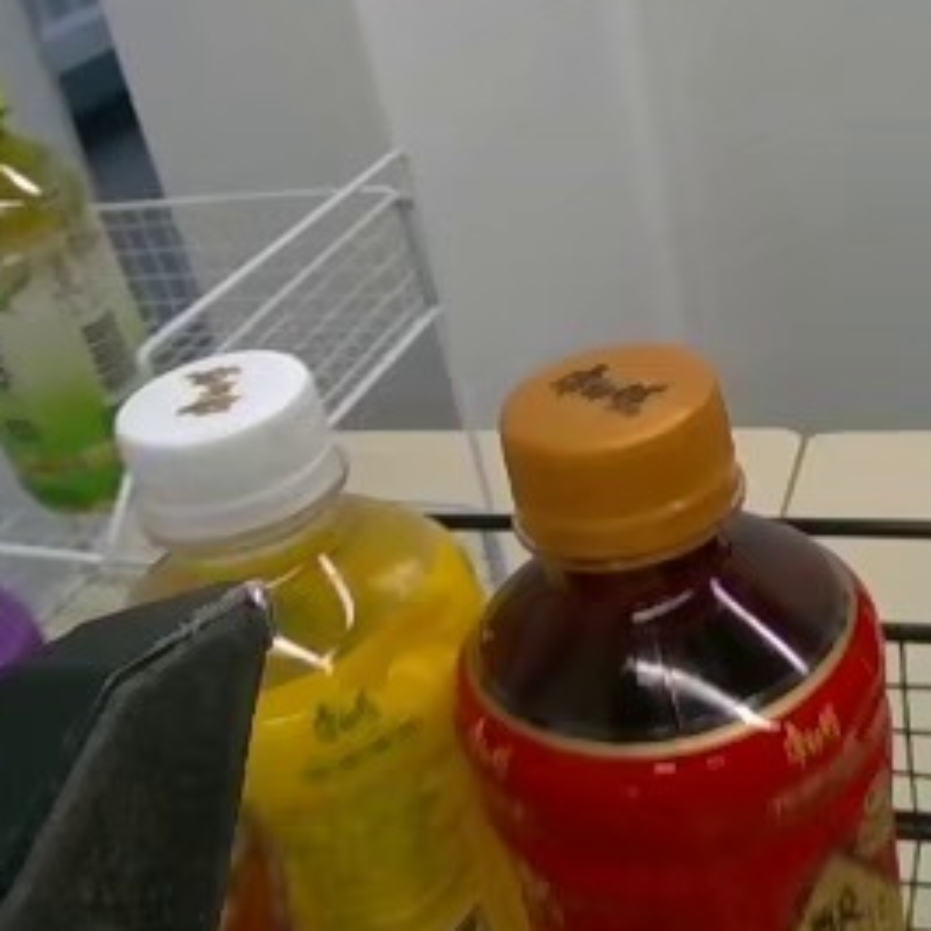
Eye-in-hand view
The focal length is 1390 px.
1. Which is the more distant of the orange cap located at (614, 435) and the yellow bottle located at (358, 785)?
The yellow bottle
2. Set the gripper width for the orange cap located at (614, 435): how wide is it?
1 in
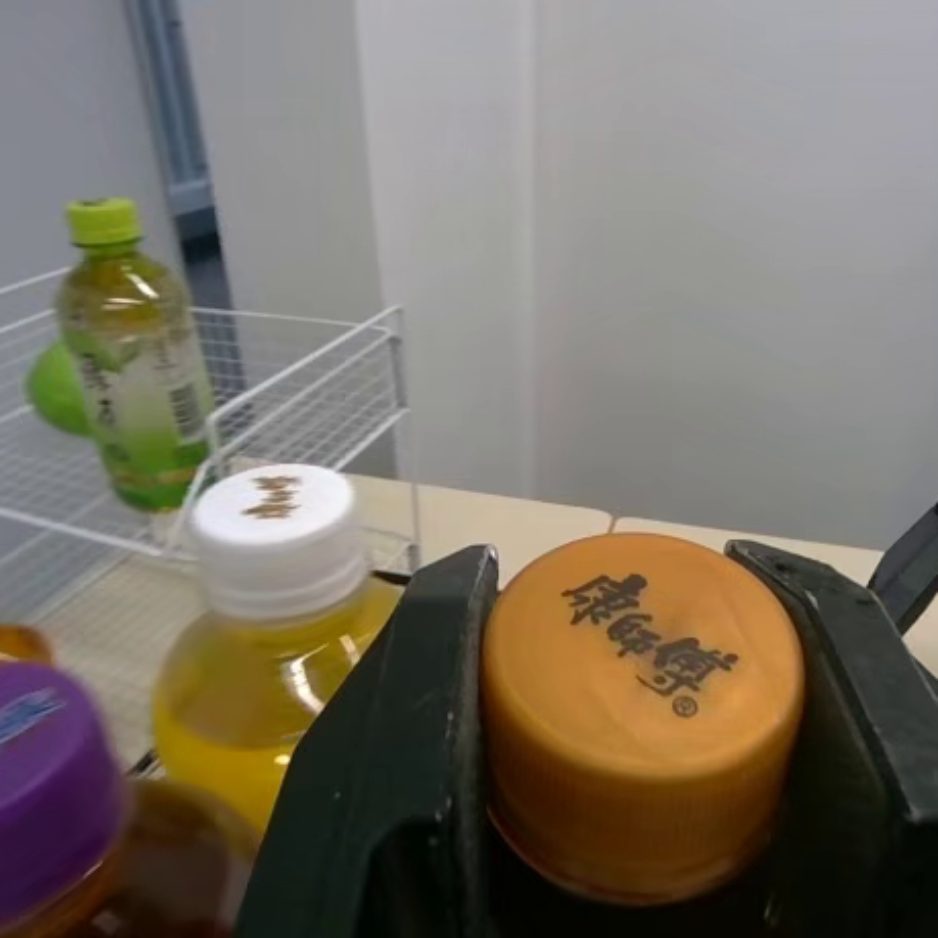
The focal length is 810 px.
3. Which is the more distant of the white cap located at (276, 530) and the lime cap located at (99, 219)?
The lime cap
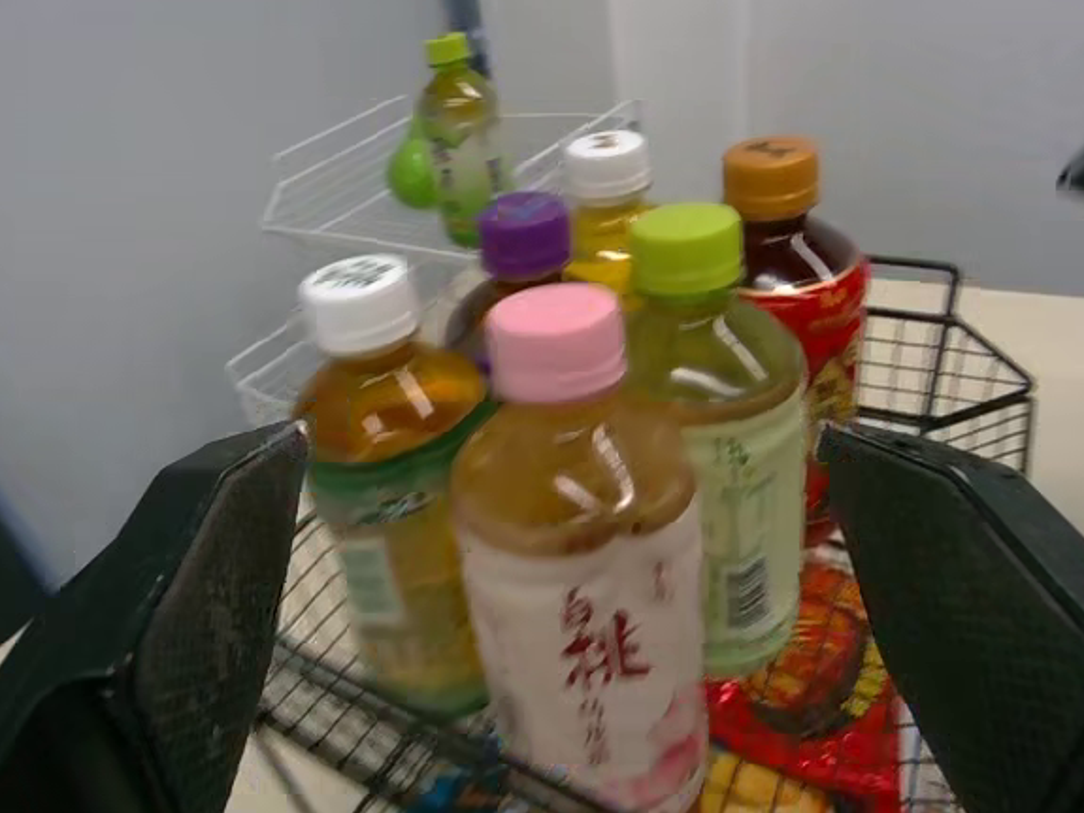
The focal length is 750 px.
4. Which is the more distant of the orange cap located at (771, 172) and the white cap located at (361, 300)?
The orange cap
